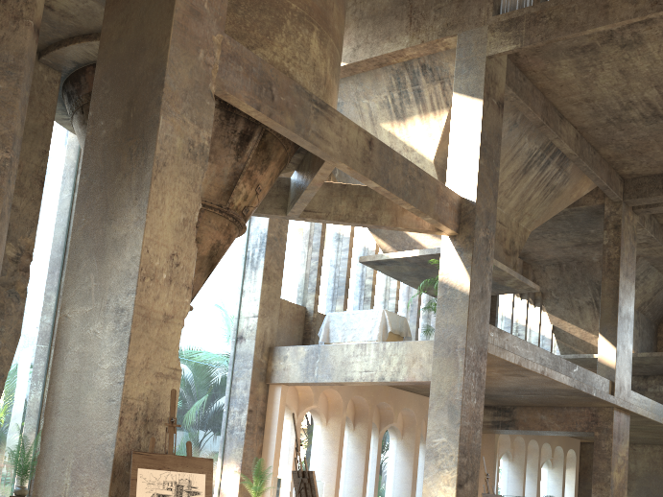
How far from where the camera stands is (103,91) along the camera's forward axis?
340 inches

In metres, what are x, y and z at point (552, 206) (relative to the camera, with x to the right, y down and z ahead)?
(5.17, -0.98, 19.77)

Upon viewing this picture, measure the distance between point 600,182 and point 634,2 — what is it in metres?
6.64

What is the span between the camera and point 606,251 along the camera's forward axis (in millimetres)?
19944

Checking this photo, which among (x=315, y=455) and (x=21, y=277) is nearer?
(x=21, y=277)

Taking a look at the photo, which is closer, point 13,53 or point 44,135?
point 13,53

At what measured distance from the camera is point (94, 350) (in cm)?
764

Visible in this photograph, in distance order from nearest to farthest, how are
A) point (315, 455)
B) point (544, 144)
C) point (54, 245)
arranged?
point (544, 144)
point (54, 245)
point (315, 455)

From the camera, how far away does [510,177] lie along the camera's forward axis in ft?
59.8

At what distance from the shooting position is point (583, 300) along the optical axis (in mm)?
25610

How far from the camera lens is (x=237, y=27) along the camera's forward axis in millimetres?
10683

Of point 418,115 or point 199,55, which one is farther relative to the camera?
point 418,115

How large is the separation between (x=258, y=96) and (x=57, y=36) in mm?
2564

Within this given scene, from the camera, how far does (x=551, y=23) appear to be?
1397cm

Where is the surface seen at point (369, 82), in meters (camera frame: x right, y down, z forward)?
(0.76, -3.17, 16.81)

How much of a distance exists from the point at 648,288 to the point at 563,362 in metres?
10.1

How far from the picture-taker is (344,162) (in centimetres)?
1159

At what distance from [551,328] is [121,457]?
21449 mm

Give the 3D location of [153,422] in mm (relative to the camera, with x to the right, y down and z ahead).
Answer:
(-1582, 1541, 7453)

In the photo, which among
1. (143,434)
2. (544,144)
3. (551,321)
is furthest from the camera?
(551,321)

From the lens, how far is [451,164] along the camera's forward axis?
47.2 feet

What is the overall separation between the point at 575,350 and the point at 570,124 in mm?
11114

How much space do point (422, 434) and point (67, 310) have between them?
13.8 metres
